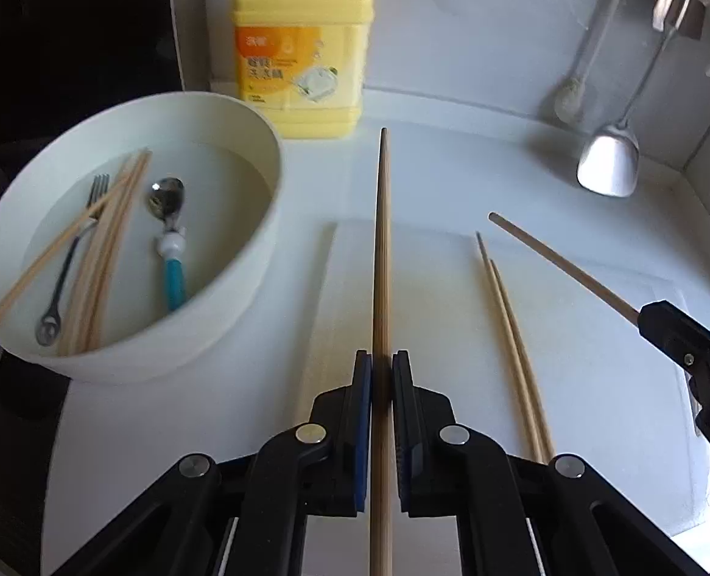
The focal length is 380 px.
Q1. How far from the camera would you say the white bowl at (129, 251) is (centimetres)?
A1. Its depth is about 27.0 cm.

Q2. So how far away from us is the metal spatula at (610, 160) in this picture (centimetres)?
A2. Depth: 36.0 cm.

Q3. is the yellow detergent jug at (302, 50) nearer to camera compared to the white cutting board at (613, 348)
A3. no

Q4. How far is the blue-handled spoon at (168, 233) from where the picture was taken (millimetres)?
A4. Approximately 280 mm.

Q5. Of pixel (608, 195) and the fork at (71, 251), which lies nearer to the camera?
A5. The closer one is the fork at (71, 251).

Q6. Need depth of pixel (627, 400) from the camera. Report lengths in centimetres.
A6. Depth: 23.6 cm.

